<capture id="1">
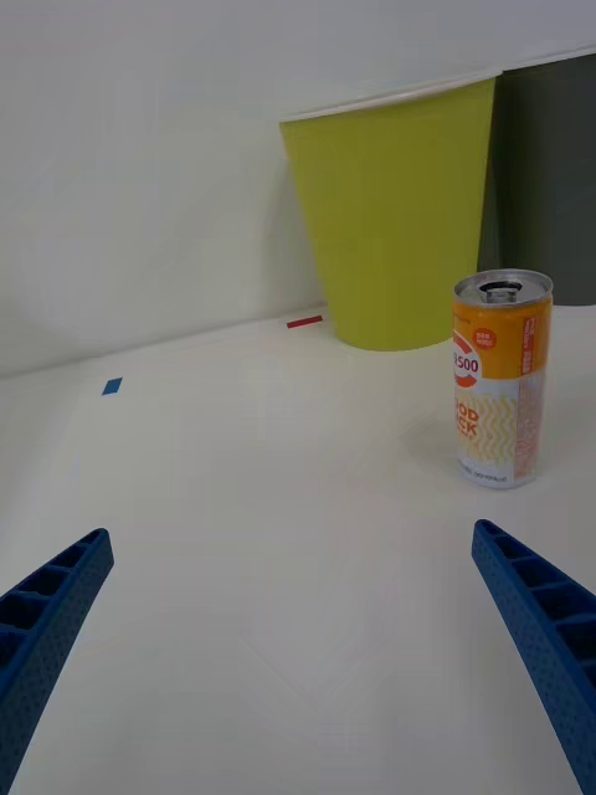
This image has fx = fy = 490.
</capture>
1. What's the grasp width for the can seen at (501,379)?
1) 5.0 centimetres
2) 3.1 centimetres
1
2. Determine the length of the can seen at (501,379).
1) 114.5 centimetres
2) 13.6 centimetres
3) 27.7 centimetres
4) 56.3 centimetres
2
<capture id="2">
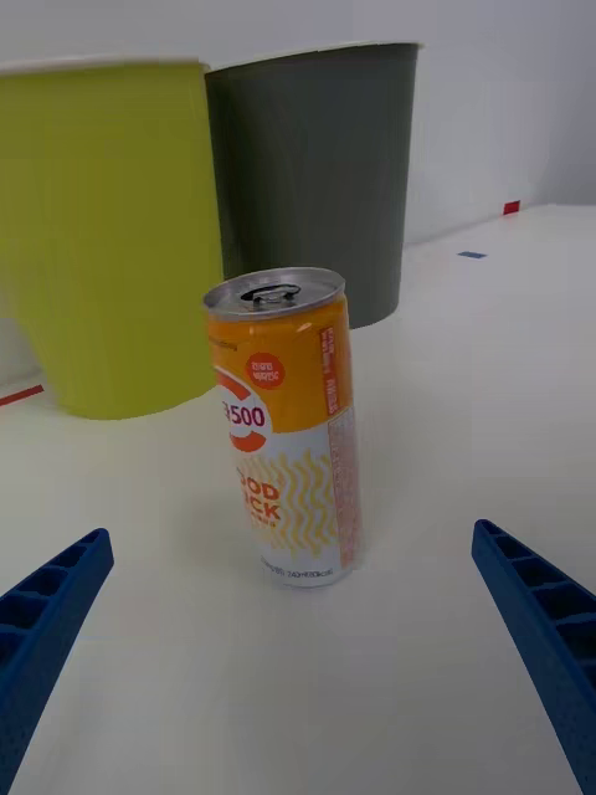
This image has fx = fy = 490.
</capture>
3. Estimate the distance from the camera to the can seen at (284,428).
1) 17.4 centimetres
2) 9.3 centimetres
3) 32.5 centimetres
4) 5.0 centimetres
1
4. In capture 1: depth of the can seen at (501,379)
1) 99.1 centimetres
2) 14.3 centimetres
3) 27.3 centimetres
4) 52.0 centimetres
3
